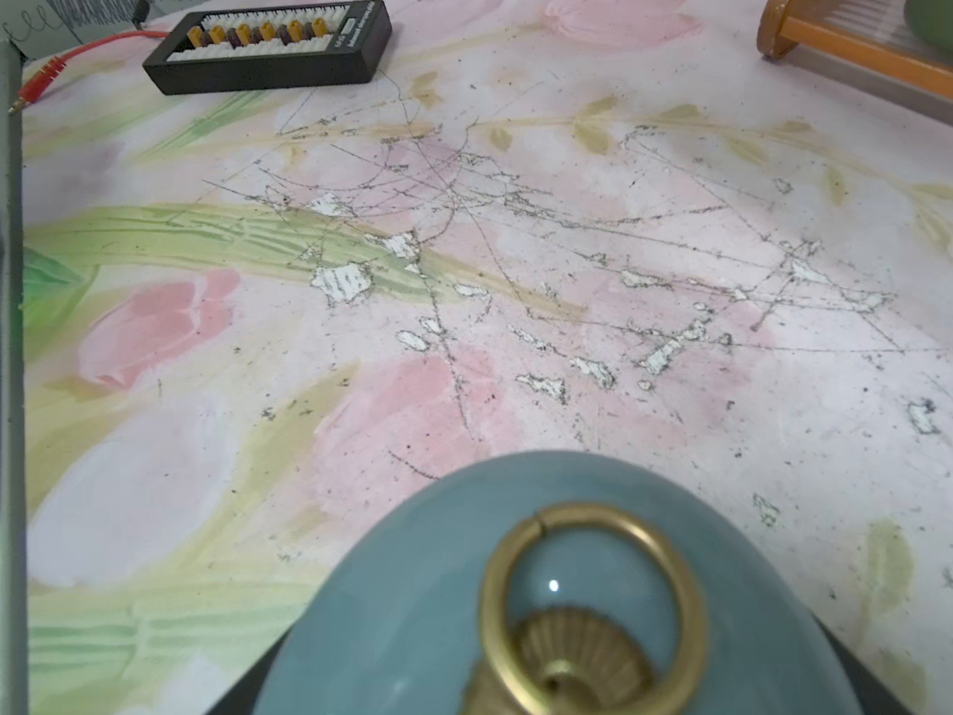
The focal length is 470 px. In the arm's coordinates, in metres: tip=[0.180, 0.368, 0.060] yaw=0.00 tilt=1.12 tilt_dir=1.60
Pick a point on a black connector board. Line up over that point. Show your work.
Black connector board: pixel (262, 62)
Going straight down, the gripper lands at: (556, 637)
Error right in the picture ≈ -0.181 m
Error up in the picture ≈ 0.281 m
Picture right, in the arm's axes = (cos(yaw), sin(yaw)) = (cos(0.00), sin(0.00)) = (1.000, 0.000)
Picture up, in the arm's axes = (-sin(yaw), cos(yaw)) = (0.000, 1.000)
Move = error right · picture right + error up · picture up = -0.181 · (1.000, 0.000) + 0.281 · (0.000, 1.000) = (-0.181, 0.281) m
Goal = tip + move = (0.180, 0.368) + (-0.181, 0.281) = (-0.001, 0.649) m
Distance to move = √((-0.181)² + 0.281²) = 0.334 m
Already lined up (within 0.02 m)? 0.334 ≥ 0.02, so no
